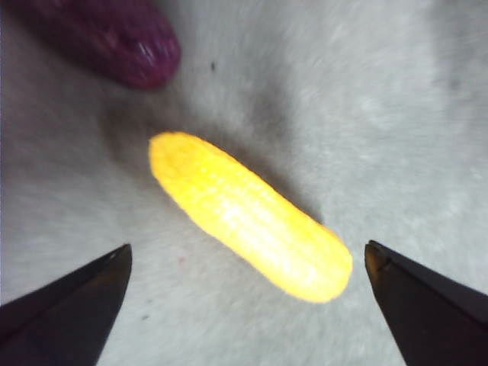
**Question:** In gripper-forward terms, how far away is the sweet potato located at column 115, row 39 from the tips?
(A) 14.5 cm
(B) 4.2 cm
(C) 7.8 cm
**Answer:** (B) 4.2 cm

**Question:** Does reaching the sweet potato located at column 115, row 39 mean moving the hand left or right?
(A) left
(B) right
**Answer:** (A) left

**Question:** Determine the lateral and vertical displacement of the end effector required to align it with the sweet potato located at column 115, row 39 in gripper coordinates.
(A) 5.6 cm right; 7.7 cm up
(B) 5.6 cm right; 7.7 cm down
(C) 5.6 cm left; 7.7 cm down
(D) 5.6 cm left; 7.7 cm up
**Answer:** (D) 5.6 cm left; 7.7 cm up

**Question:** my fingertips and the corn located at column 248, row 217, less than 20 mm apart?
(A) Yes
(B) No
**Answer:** (B) No

